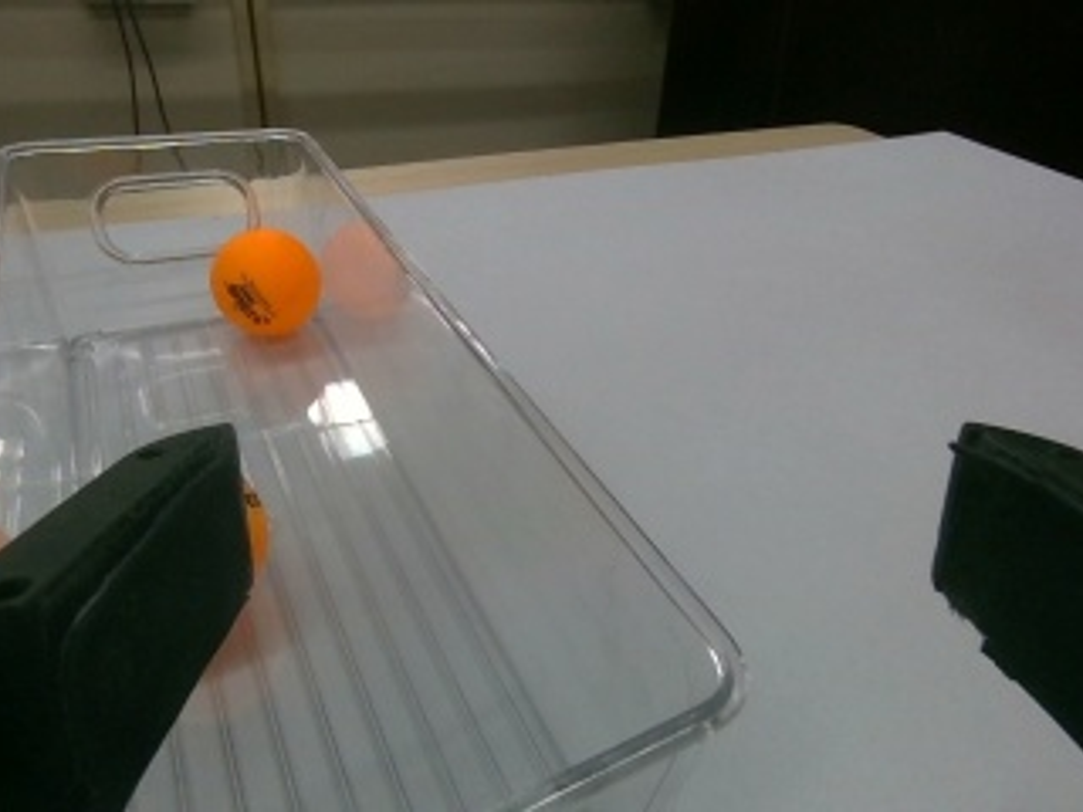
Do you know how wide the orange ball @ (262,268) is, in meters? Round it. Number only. 0.04
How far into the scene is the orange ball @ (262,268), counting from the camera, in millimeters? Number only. 264
